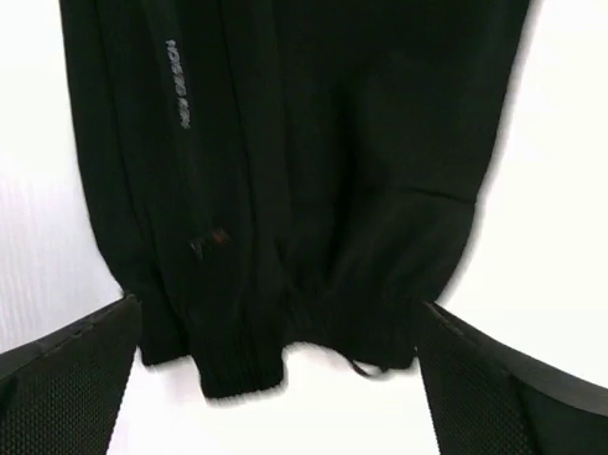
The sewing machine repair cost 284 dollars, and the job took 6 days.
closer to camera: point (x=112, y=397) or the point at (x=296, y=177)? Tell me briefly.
It's point (x=112, y=397).
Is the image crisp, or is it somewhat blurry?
It is somewhat blurry, with soft detail in the fabric.
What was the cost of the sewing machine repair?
The repair cost 284 dollars.
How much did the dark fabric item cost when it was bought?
The photo doesn't show what it cost, so I can't tell.
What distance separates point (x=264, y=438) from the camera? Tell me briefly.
I'd estimate 313 millimeters.
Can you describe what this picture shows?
A dark piece of clothing or fabric lies on a white surface, with two dark gripper fingers reaching in from the lower corners.
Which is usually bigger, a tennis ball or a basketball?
A basketball is bigger than a tennis ball.
